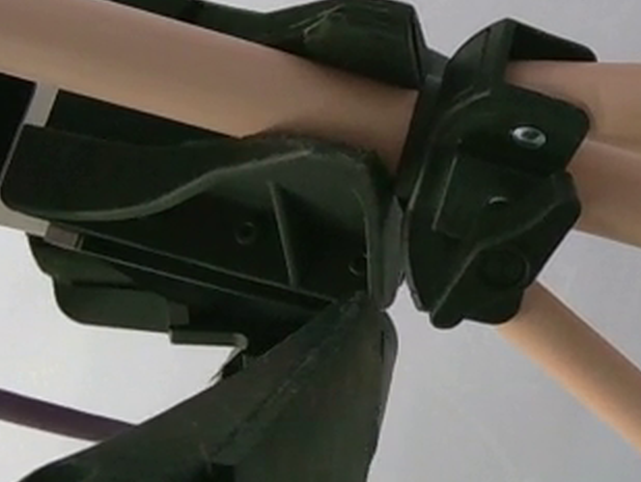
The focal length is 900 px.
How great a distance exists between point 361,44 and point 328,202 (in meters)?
0.036

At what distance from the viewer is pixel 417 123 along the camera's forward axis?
16.8cm

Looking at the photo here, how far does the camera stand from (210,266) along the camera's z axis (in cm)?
23.7

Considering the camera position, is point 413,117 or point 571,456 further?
point 571,456

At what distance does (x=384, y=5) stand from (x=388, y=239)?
48 mm

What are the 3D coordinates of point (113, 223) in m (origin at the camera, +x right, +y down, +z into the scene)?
(-0.049, -0.005, 0.238)

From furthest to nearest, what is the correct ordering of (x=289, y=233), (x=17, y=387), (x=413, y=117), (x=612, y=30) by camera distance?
(x=17, y=387), (x=612, y=30), (x=289, y=233), (x=413, y=117)

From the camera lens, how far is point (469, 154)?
158mm

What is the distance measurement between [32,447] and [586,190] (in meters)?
0.725

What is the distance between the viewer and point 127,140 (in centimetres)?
24.9

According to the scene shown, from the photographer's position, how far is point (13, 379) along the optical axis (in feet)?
2.657

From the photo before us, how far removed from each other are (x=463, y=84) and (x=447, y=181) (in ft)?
0.058

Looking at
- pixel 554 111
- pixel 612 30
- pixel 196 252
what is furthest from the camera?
pixel 612 30

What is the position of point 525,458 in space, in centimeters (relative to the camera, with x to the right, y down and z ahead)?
(17.8, 18.9, 77.0)

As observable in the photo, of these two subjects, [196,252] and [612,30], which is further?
[612,30]

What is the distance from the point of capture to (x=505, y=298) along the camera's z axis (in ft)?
0.550

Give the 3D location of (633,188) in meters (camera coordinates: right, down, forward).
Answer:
(0.060, -0.010, 0.166)

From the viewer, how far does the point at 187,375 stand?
2.606ft

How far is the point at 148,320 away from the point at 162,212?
5.03 inches

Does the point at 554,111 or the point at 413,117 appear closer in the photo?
the point at 554,111

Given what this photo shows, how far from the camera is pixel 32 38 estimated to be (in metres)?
0.179

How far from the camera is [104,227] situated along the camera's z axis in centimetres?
23.7

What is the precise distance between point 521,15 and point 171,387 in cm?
43.1
